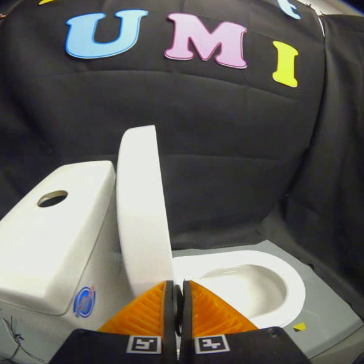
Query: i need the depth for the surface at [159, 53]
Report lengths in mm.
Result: around 658 mm
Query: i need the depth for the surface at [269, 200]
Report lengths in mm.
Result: around 1147 mm
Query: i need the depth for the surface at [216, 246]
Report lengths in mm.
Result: around 1165 mm
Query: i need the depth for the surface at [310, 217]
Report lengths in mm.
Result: around 1064 mm
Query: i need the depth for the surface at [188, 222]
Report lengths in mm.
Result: around 1070 mm
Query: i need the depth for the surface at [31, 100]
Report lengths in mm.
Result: around 608 mm
